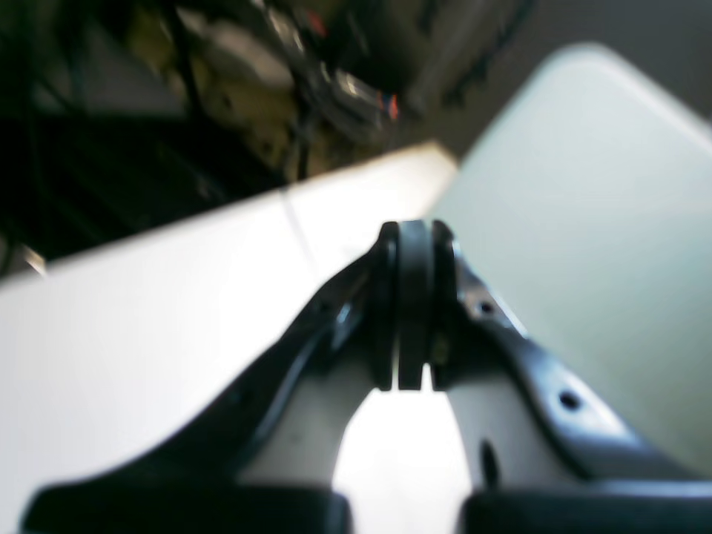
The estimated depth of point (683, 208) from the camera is 513 mm.
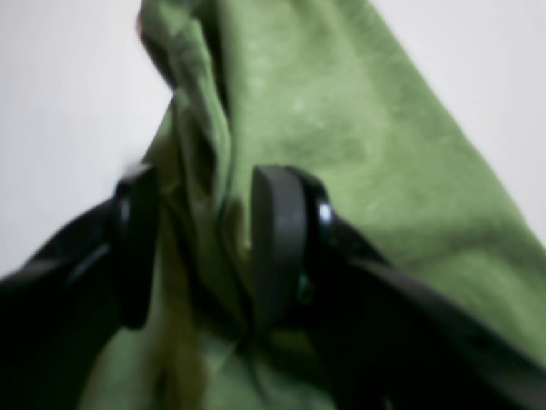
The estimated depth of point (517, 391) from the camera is 51 mm.
